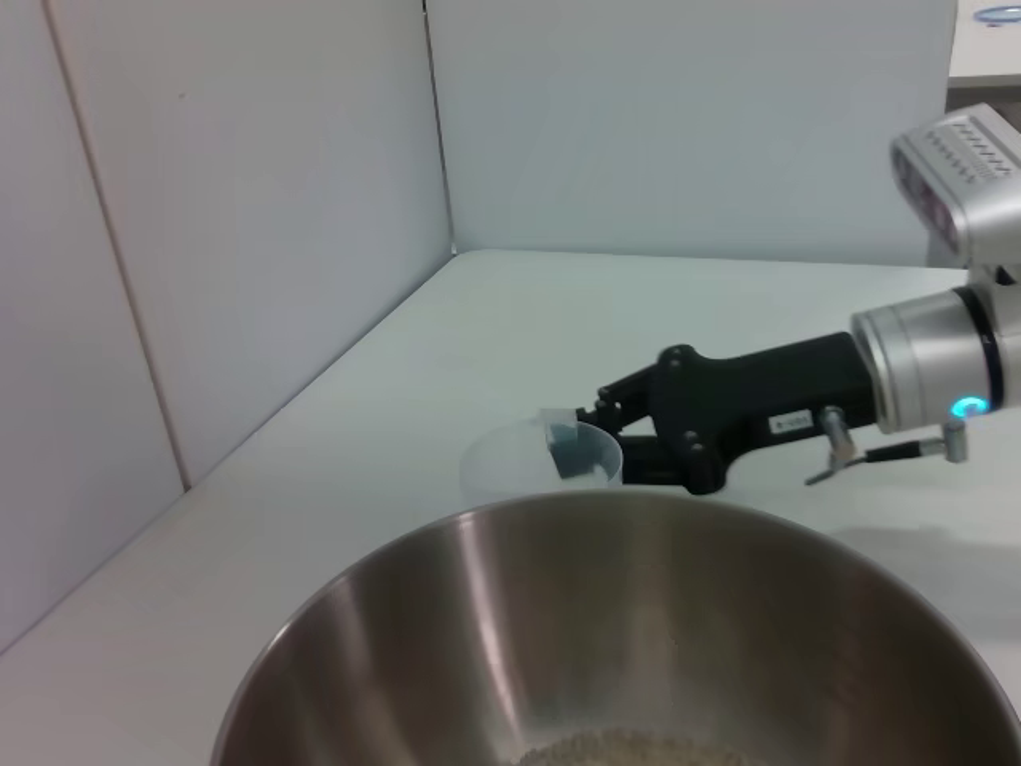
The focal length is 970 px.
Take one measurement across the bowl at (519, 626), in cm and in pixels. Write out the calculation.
True size: about 20.5 cm
Edge pixels: (284, 627), (951, 627)
Size in the image = 951 - 284 = 667 px
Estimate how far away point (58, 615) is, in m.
0.477
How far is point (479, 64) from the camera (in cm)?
80.4
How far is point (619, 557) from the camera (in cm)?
36.4
